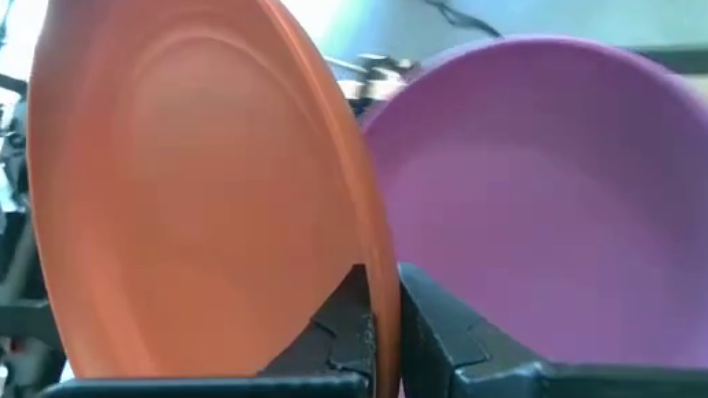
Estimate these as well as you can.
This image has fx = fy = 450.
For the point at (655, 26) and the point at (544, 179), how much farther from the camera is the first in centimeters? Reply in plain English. Approximately 95.0 centimeters.
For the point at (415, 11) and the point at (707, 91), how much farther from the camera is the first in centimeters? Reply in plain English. Approximately 151.2 centimeters.
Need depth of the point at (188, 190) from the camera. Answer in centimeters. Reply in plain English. Around 16.2 centimeters.
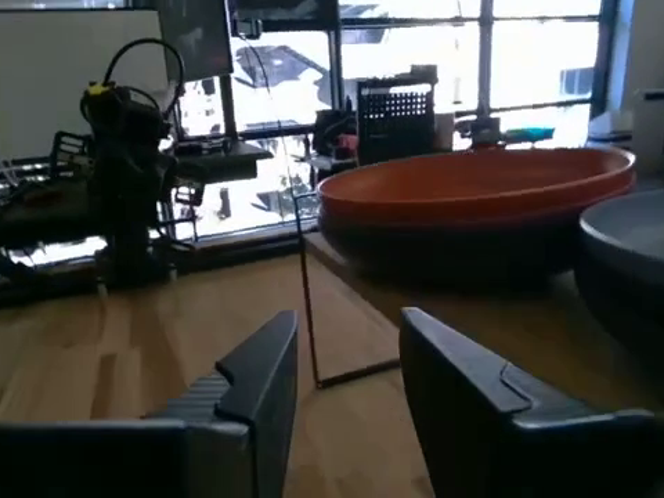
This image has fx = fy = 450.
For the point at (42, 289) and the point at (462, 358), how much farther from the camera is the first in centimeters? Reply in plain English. Approximately 57.7 centimeters.
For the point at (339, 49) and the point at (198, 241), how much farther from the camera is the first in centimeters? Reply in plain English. Approximately 293.7 centimeters.
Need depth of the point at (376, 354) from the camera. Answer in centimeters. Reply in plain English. Around 47.4 centimeters.
